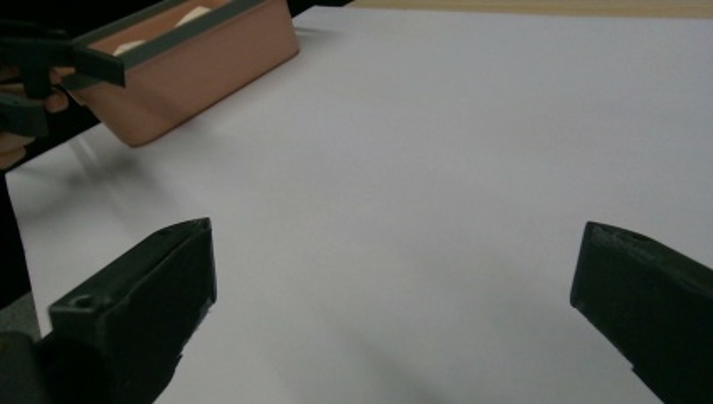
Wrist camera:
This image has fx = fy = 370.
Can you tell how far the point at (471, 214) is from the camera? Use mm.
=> Depth: 212 millimetres.
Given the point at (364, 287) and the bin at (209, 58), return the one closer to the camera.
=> The point at (364, 287) is in front.
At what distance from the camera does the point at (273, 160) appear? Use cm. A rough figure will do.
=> Around 31 centimetres.
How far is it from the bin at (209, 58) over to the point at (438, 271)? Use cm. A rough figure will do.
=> I'd say 35 centimetres.
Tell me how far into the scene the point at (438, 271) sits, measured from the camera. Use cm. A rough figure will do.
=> 19 centimetres, roughly.
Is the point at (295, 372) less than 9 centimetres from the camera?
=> No.
